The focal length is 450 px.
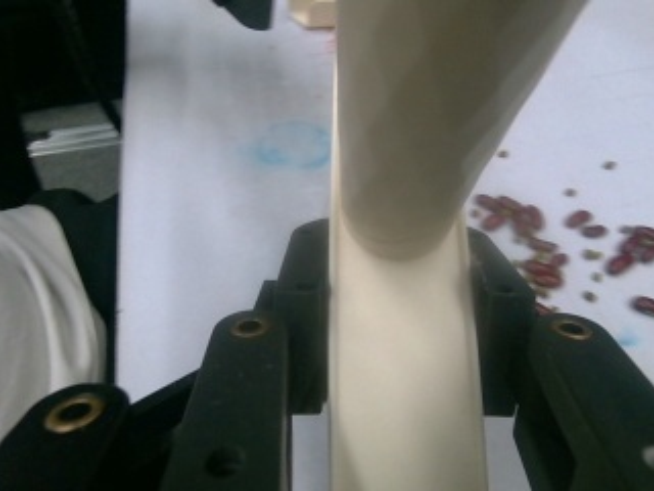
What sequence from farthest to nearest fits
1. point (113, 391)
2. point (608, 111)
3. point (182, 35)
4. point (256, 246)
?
1. point (182, 35)
2. point (608, 111)
3. point (256, 246)
4. point (113, 391)

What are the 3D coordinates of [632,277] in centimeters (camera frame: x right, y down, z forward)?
(15.8, 1.6, 22.0)

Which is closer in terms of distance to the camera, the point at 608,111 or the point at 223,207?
the point at 223,207

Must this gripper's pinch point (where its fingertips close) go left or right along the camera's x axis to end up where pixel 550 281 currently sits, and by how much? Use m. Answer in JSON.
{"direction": "right", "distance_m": 0.098}

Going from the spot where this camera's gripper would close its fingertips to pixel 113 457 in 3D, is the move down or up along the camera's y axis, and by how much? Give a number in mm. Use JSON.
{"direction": "down", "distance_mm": 19}

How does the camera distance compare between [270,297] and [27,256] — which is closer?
[270,297]

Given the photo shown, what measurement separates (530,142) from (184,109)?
232mm

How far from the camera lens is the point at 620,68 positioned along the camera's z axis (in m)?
0.336

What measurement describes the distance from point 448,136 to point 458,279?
34 mm

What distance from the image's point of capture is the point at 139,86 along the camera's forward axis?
323 mm

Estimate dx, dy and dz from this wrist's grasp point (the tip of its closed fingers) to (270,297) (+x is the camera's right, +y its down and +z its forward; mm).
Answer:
(-26, 4, -24)

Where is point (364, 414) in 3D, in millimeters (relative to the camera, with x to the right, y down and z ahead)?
(7, 29, 75)

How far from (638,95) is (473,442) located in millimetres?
351

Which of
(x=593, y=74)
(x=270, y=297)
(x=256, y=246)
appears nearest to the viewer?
(x=270, y=297)

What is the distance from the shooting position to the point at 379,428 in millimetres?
74

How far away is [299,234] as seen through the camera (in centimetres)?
10.3

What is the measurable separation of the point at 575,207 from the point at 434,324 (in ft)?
0.690

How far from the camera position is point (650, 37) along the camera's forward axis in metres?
0.364

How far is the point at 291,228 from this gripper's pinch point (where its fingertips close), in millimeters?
136

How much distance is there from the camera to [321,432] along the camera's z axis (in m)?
0.178

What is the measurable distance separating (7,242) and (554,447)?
0.297 m

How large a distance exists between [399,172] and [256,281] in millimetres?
158

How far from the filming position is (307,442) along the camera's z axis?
0.577 feet

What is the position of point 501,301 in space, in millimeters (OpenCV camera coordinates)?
(31, 10, 77)

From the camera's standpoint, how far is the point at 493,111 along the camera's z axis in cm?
6.1

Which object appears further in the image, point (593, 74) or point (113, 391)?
point (593, 74)

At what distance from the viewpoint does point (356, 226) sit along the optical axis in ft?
0.306
